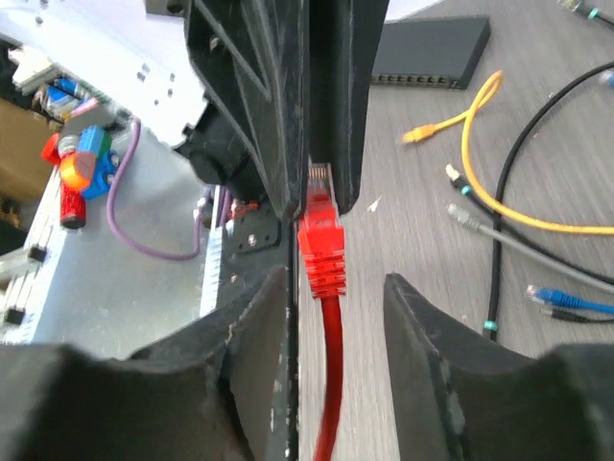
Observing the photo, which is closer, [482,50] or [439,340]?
[439,340]

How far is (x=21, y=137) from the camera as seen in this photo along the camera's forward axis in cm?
254.8

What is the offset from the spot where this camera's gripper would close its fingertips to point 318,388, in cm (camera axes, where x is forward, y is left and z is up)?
(26.1, -0.3, -13.9)

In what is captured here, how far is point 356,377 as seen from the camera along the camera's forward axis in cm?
39.6

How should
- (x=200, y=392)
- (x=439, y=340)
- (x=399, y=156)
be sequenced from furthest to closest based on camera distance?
1. (x=399, y=156)
2. (x=439, y=340)
3. (x=200, y=392)

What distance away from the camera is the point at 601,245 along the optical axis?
13.35 inches

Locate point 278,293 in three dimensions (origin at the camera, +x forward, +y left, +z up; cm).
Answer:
(12.2, 0.8, -1.8)

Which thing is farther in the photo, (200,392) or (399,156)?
(399,156)

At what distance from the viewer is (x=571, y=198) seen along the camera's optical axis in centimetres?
37.0

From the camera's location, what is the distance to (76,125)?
2.761 feet

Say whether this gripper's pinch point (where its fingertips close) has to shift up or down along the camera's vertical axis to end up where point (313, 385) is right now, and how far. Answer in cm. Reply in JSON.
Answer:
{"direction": "down", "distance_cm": 13.8}

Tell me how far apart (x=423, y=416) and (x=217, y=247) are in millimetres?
522

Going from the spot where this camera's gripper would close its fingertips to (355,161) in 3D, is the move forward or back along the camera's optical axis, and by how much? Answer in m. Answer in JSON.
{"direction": "back", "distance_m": 0.018}

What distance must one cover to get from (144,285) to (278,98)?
1.818 feet

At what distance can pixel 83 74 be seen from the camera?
0.412m

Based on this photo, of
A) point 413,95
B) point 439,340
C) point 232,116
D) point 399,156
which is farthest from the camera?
point 413,95

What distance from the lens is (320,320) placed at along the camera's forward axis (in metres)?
0.446

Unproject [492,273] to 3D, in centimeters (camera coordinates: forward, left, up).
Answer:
(37.1, -17.2, -4.0)

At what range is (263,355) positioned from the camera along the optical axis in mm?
96

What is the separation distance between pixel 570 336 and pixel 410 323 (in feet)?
1.002

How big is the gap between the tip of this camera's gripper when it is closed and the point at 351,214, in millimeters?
346

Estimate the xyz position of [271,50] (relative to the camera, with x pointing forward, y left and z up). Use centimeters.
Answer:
(11.5, 0.9, 4.9)

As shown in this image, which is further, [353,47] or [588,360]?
[353,47]

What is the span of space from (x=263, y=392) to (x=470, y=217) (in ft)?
1.173

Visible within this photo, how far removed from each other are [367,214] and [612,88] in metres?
0.286

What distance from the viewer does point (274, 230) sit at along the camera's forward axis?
52.5 centimetres

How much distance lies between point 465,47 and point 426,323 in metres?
0.498
